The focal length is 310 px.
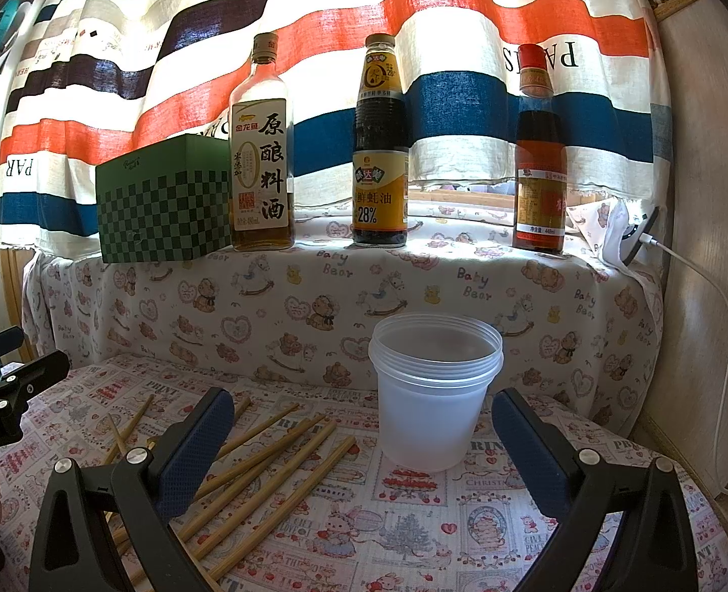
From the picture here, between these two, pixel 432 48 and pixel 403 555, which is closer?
pixel 403 555

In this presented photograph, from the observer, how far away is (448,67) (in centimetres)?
21.8

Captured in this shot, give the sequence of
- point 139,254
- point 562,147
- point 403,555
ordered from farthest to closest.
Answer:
1. point 139,254
2. point 562,147
3. point 403,555

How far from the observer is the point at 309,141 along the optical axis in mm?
318

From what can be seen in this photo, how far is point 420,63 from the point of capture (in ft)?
0.758

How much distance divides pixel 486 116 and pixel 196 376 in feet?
1.383

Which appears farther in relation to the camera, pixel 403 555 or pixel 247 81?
pixel 247 81

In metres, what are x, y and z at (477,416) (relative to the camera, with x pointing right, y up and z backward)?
(0.083, -0.088, -0.205)

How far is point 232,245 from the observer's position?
0.314 metres

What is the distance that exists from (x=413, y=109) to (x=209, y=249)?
25.9 cm

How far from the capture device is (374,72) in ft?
0.857

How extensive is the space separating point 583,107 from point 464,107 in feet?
0.503

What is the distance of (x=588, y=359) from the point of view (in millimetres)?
261

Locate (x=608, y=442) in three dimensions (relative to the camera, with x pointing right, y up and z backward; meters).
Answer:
(0.245, -0.146, -0.211)

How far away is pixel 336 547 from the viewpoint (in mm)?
144

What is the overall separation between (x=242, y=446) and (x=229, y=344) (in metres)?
0.129

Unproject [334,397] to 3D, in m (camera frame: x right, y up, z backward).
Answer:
(-0.031, -0.107, -0.312)

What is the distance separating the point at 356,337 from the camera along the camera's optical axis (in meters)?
0.305

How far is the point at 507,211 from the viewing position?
39.0cm

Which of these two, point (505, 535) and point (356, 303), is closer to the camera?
point (505, 535)

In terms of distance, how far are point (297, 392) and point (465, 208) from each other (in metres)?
0.306

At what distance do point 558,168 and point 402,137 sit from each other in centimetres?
17.4

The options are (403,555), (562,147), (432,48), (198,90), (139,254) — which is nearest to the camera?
(403,555)
